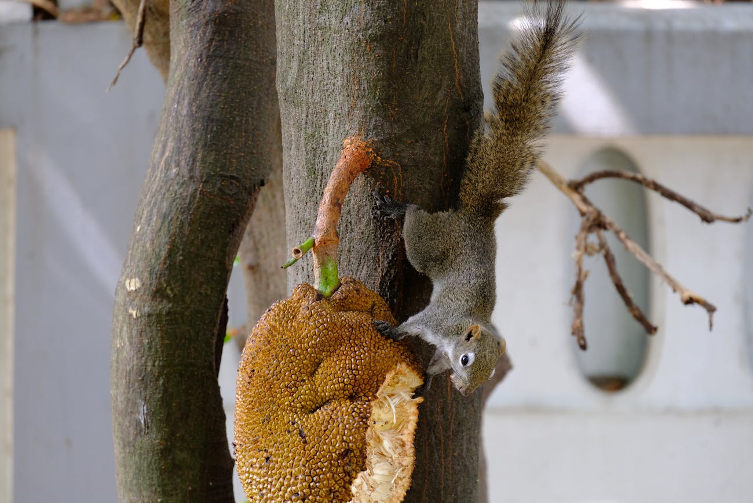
pixel 109,141 camera range (cm): 149
greater camera distance (the oval opening in wall located at 600,291, pixel 359,20): oval opening in wall located at 600,291
viewer distance to the tree branch located at 622,287 (cm): 88
depth at pixel 583,126 (cm): 149
camera depth of pixel 728,324 (cm): 151
Euclidean distance pixel 583,126 to the tree branch located at 622,287 (cm): 65
